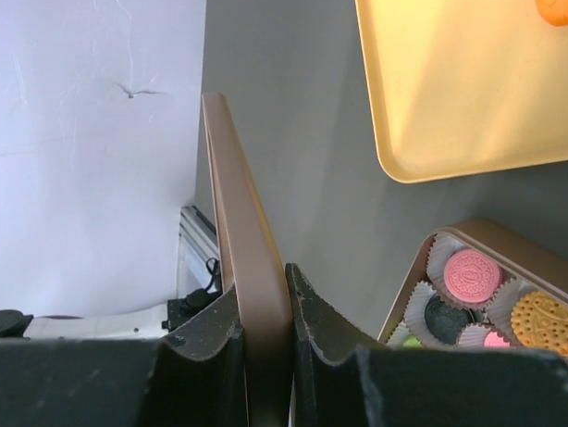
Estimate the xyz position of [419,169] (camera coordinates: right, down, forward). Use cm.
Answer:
(12.8, -4.2, 34.3)

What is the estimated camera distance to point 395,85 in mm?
351

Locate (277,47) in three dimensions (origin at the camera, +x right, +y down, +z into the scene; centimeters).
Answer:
(-0.8, -22.2, 48.9)

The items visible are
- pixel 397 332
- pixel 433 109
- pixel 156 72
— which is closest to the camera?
pixel 433 109

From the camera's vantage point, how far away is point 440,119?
319mm

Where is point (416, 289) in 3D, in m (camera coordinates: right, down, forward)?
(0.122, 0.070, 0.333)

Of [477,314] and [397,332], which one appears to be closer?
[477,314]

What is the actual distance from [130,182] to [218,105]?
646 millimetres

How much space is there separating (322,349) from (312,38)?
0.44 meters

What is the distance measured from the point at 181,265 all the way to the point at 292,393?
2.818ft

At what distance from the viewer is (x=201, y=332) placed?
77 mm

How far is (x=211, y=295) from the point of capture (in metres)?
0.61

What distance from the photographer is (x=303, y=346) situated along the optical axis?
7.1 cm

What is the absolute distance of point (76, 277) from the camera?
80.5 centimetres

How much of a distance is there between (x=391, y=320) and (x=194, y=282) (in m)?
0.62

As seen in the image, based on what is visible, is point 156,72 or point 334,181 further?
point 156,72

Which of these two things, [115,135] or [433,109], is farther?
[115,135]

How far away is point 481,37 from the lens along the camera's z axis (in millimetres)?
283

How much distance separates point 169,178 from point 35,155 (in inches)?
10.17

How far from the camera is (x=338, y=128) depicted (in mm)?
422

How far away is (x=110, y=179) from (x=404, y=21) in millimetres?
636

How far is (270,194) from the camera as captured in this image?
55.3cm

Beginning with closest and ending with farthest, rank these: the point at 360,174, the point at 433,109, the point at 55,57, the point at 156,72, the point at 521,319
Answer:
the point at 521,319, the point at 433,109, the point at 360,174, the point at 55,57, the point at 156,72
